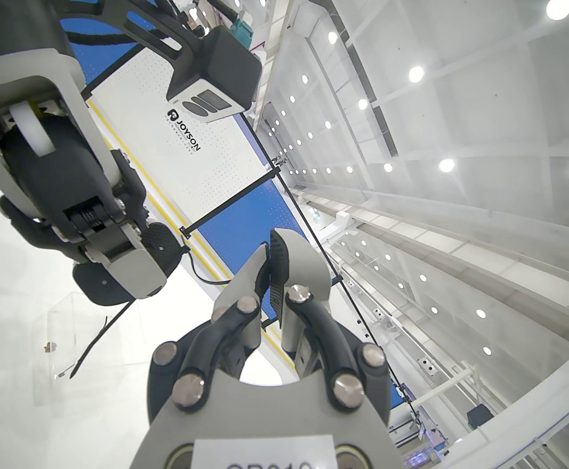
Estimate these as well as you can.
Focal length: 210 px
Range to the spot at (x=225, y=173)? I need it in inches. 66.5 inches.
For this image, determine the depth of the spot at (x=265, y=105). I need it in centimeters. 656.7 centimeters.
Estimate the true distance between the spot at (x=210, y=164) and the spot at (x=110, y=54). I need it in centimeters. 104.7 centimeters.
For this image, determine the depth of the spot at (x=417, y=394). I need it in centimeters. 413.6 centimeters.
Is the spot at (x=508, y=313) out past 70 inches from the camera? Yes.
